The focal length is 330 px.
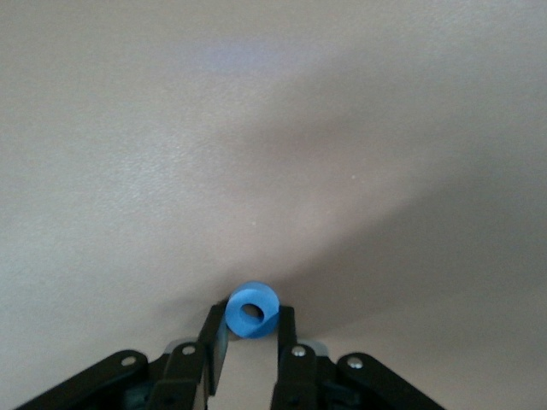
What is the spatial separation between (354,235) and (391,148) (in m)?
0.041

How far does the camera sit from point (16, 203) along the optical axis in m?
0.154

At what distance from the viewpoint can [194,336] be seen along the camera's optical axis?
162 mm

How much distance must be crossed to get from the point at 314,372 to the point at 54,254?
13.3cm

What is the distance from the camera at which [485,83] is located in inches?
5.23

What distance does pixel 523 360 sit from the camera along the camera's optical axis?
15.4 centimetres

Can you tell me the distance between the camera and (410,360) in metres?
0.158

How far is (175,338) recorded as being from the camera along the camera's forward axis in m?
0.163

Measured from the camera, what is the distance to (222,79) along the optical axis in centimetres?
13.9

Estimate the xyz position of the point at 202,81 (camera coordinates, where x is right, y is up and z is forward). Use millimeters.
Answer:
(-31, 53, 139)

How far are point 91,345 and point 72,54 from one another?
13.8 cm

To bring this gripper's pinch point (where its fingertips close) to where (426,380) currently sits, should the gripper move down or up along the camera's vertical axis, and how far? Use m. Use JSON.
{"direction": "down", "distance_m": 0.025}

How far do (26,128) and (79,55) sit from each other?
0.041 metres

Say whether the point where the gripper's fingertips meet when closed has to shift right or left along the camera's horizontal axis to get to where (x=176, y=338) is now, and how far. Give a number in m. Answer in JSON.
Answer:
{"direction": "left", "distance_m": 0.038}

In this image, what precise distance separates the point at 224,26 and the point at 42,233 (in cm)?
12.7

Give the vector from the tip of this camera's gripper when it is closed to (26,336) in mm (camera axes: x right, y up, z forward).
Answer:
(-117, -7, 3)

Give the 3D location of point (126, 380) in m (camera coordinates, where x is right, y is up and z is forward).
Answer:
(-0.047, -0.054, 0.102)

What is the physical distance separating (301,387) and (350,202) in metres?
0.079

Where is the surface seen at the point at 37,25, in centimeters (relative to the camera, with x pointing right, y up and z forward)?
(-10.1, 7.7, 13.9)

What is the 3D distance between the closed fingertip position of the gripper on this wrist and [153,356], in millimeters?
53

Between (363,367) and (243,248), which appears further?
(243,248)

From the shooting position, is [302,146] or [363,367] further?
[302,146]

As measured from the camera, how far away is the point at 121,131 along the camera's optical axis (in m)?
0.145

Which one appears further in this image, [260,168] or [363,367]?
[260,168]

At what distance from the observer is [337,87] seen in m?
0.136
